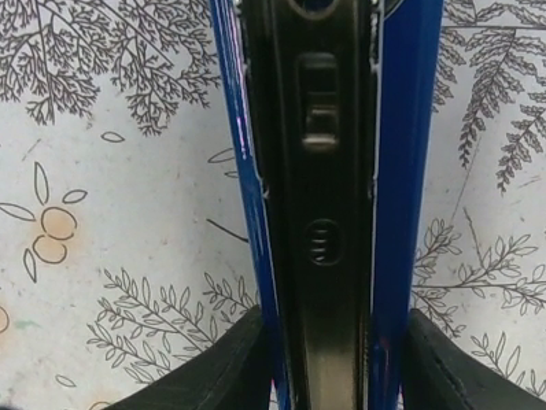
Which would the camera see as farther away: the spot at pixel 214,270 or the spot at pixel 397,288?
the spot at pixel 214,270
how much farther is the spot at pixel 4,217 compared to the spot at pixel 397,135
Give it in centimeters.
approx. 4.9cm
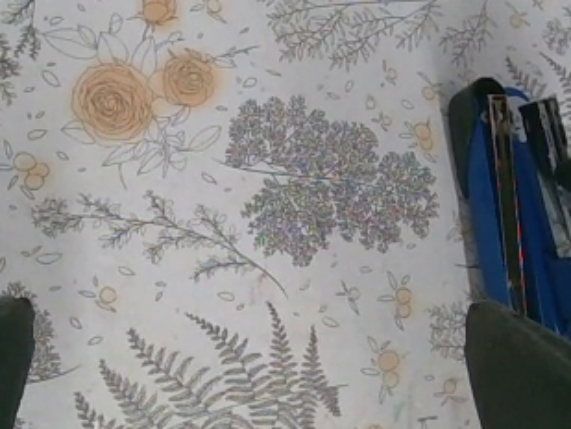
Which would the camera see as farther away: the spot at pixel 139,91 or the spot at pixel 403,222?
the spot at pixel 403,222
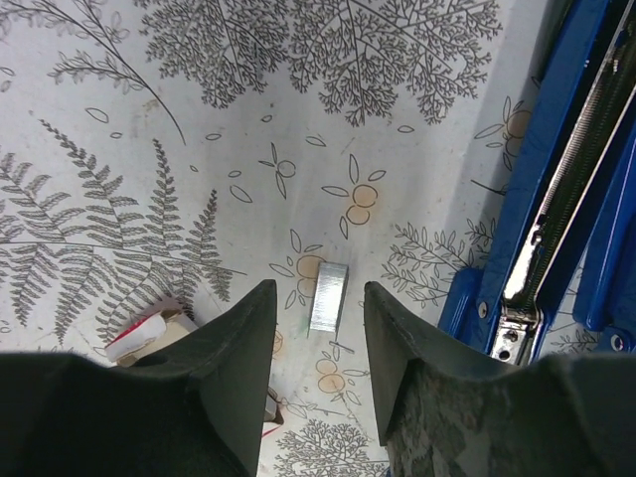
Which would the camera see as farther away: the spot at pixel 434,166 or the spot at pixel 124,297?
the spot at pixel 124,297
